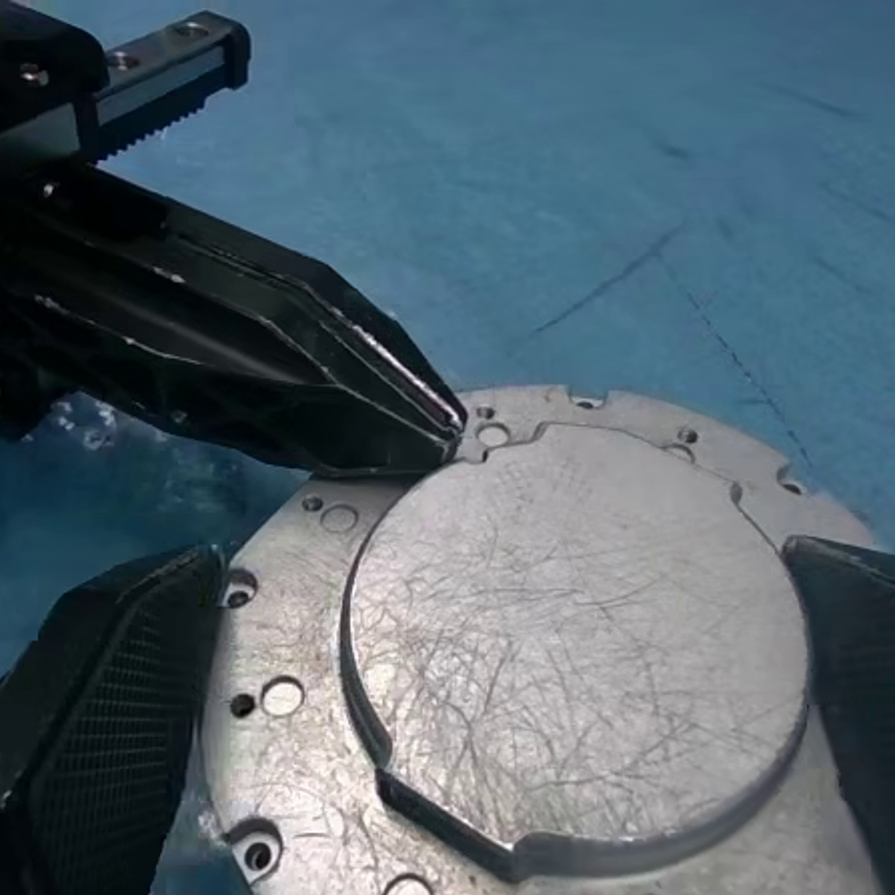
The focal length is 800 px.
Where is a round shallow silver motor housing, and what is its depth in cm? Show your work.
Pixel: (513, 725)
Edges: (213, 673), (807, 673)
Size in pixels = 807 - 213 = 594 px
True size: about 6.7 cm
Depth = focal length * true size / size in pixels = 800 * 6.7 / 594 = 9.0 cm
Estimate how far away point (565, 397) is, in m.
0.12
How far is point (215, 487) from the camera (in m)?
0.16
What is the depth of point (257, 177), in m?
0.23
